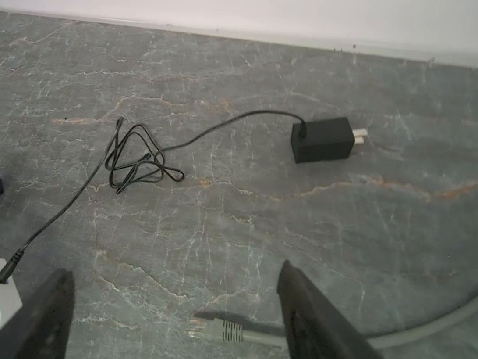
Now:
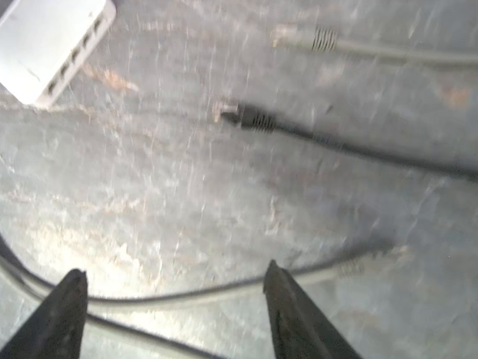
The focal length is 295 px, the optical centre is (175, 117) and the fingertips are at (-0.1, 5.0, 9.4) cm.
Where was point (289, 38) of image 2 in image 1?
[203, 332]
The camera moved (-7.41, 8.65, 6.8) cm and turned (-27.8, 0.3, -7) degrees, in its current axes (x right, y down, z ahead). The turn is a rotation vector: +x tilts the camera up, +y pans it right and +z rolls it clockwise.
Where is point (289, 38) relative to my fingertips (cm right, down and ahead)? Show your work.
Match in image 1: (203, 332)
Lens distortion: small, but non-square pixels can throw off triangulation
Depth by eye ≈ 21.3 cm
Right of the camera ≈ 8.2 cm
Down from the camera ≈ -5.3 cm
From the fingertips = (right, down, depth) - fingertips = (8.2, -5.3, 21.3) - (-0.1, 5.0, 9.4) = (8.3, -10.3, 11.9) cm
Would closing now pinch that exact spot? no
